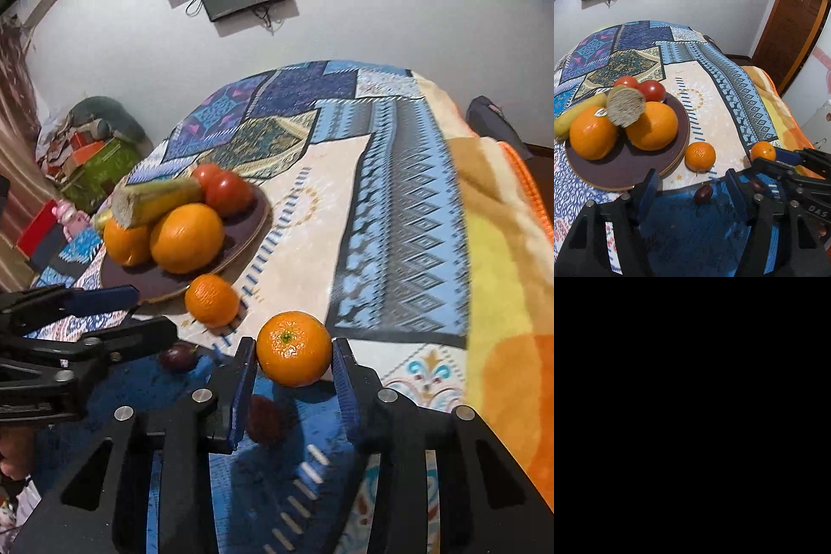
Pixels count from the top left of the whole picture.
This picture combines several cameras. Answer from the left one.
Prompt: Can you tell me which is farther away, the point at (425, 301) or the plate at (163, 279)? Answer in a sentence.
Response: It's the plate at (163, 279).

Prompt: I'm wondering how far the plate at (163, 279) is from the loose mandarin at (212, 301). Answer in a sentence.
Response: I'd say 8.9 cm.

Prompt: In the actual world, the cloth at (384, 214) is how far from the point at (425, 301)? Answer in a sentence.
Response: That's roughly 7.3 cm.

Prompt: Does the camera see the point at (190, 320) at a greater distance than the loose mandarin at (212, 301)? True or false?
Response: true

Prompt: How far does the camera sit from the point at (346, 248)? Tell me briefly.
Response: About 17.9 cm.

